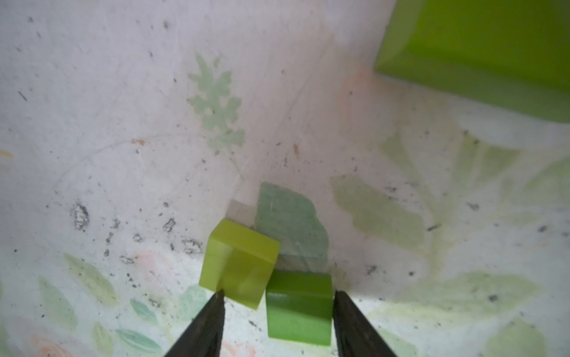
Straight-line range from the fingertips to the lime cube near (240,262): 27 mm.
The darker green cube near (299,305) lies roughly 11 mm from the fingertips.
